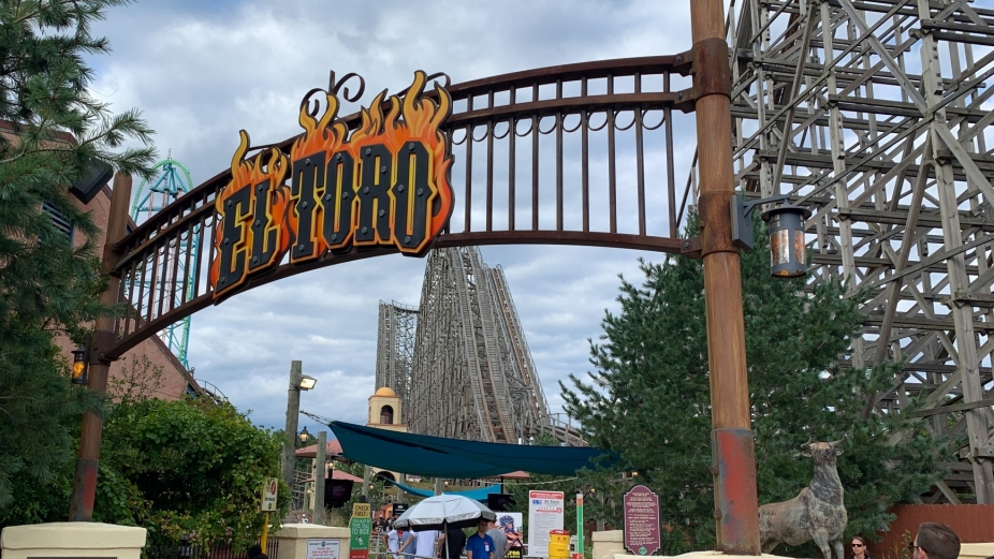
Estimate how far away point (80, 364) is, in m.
8.016
